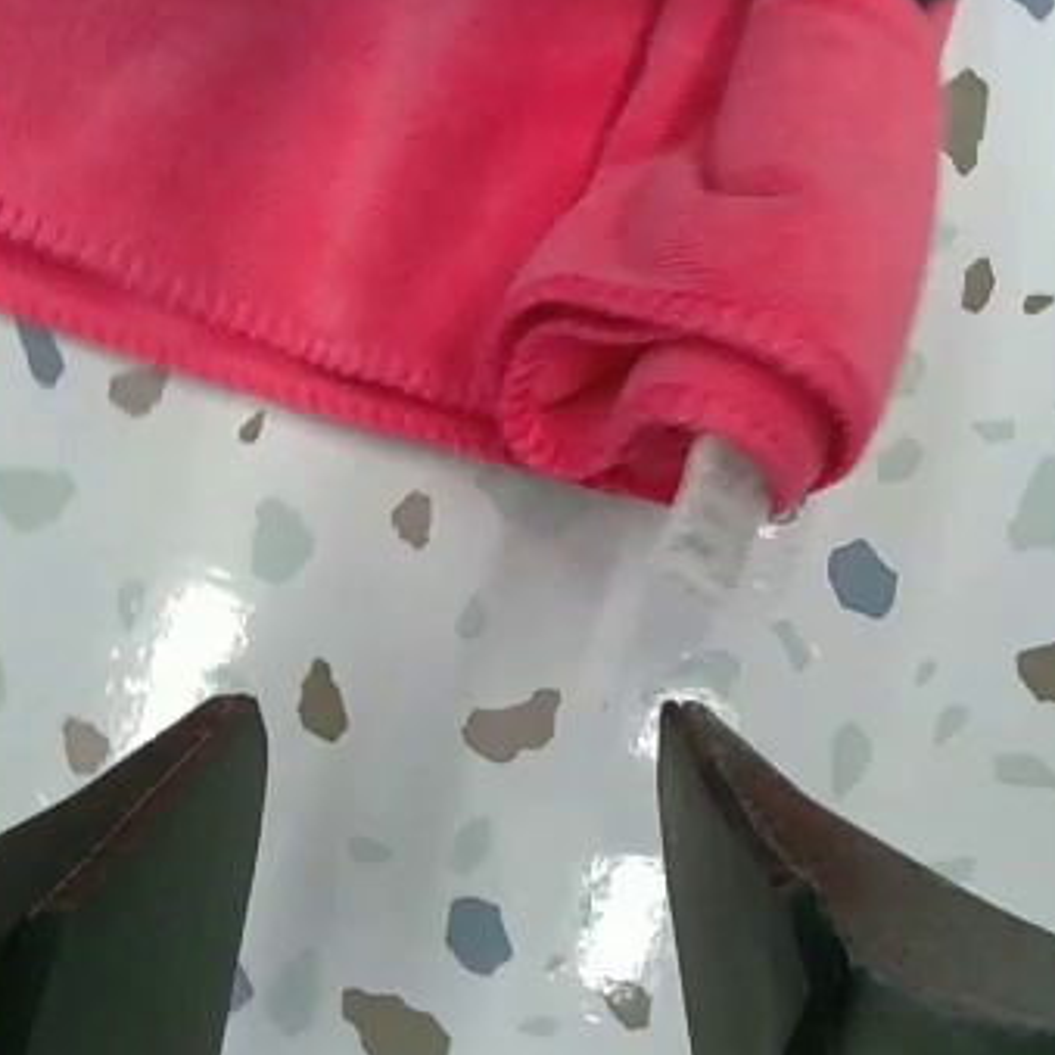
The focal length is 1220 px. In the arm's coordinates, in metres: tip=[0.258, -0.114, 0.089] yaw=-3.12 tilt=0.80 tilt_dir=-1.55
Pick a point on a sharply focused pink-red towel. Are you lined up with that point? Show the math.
Sharply focused pink-red towel: pixel (396, 101)
Where the gripper would land, going straight down: (472, 635)
Offset right in the image ≈ -0.014 m
Offset up in the image ≈ 0.096 m
Image right, in the arm's axes = (cos(yaw), sin(yaw)) = (cos(-3.12), sin(-3.12)) = (-1.000, -0.022)
Image up, in the arm's axes = (-sin(yaw), cos(yaw)) = (0.022, -1.000)
Move = offset right × image right + offset up × image up = -0.014 × (-1.000, -0.022) + 0.096 × (0.022, -1.000) = (0.016, -0.096) m
Target = tip + move = (0.258, -0.114) + (0.016, -0.096) = (0.274, -0.210) m
Length of the move = √(0.016² + (-0.096)²) = 0.097 m
Lined up (within 0.02 m)? 0.097 ≥ 0.02, so no
